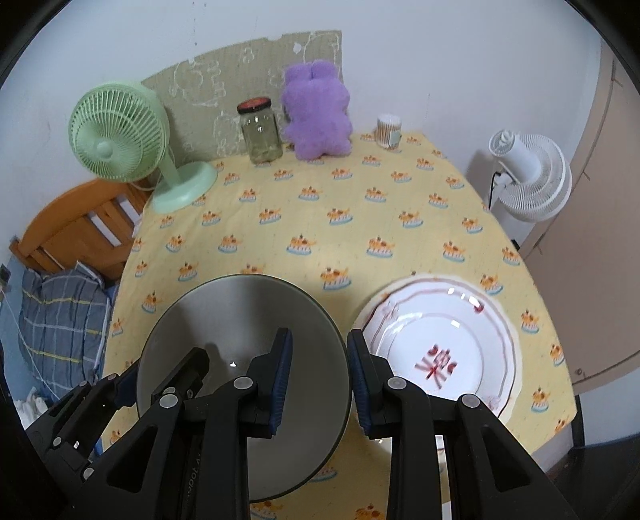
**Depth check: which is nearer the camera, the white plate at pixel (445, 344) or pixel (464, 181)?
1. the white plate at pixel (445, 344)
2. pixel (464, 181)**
1.

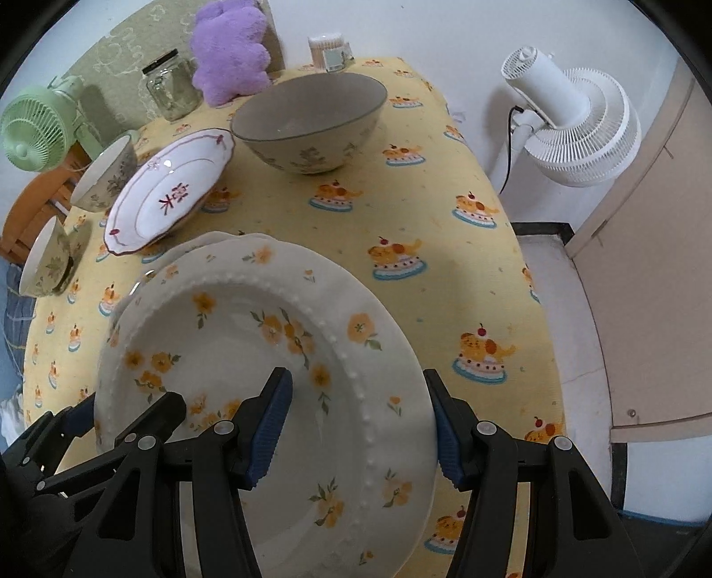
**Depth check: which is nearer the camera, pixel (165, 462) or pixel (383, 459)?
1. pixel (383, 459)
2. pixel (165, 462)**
2.

